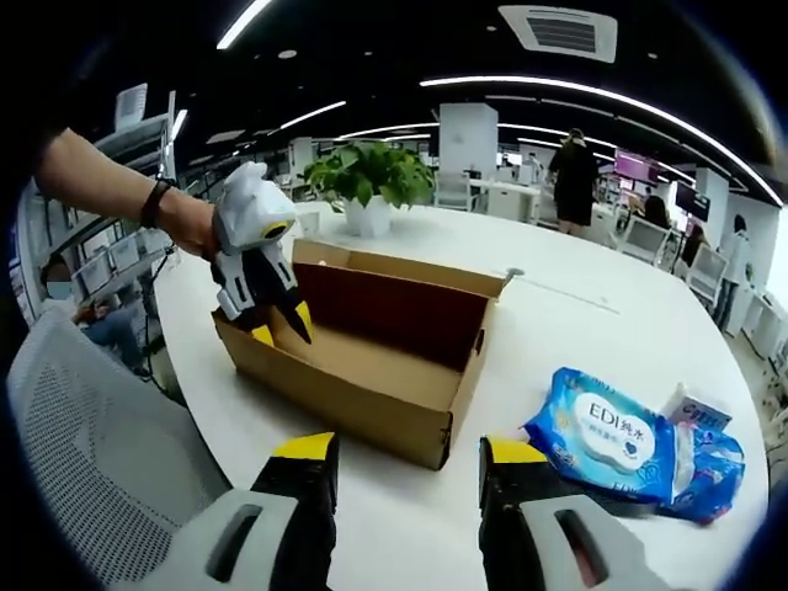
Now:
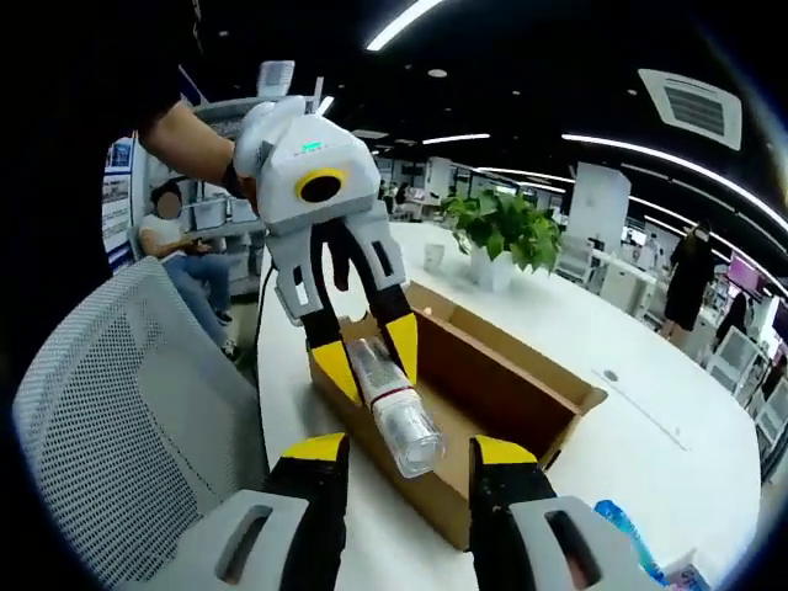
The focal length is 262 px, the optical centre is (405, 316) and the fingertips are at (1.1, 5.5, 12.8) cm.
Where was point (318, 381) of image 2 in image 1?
[241, 363]
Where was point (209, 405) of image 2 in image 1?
[160, 445]
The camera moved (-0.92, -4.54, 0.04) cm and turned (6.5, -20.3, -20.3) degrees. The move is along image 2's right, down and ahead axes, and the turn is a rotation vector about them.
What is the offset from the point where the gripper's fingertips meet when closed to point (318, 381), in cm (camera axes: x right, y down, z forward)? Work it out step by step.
Same point in image 1: (241, 363)
Lens distortion: too large to triangulate
Depth: about 32.4 cm
Right of the camera: about -11.6 cm
Down from the camera: about 8.6 cm
From the fingertips = (right, down, depth) - fingertips = (-11.6, 8.6, 32.4) - (1.1, 5.5, 12.8) = (-12.7, 3.1, 19.6) cm
Would the fingertips close on that exact spot? no
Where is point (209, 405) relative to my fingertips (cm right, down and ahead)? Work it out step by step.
Same point in image 1: (160, 445)
Lens distortion: too large to triangulate
Depth: about 21.1 cm
Right of the camera: about -21.2 cm
Down from the camera: about 9.7 cm
From the fingertips = (right, down, depth) - fingertips = (-21.2, 9.7, 21.1) - (1.1, 5.5, 12.8) = (-22.3, 4.2, 8.3) cm
Would the fingertips close on that exact spot? no
